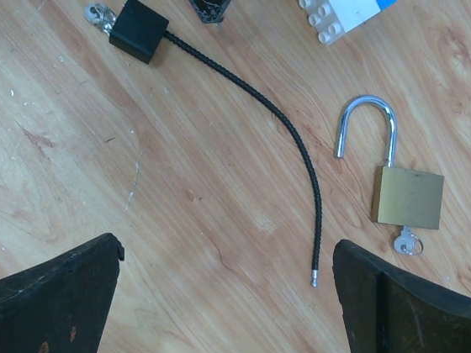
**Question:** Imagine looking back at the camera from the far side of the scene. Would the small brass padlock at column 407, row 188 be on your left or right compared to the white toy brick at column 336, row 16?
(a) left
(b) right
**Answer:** (a)

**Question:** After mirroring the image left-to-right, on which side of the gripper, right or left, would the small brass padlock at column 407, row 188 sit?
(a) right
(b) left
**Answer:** (b)

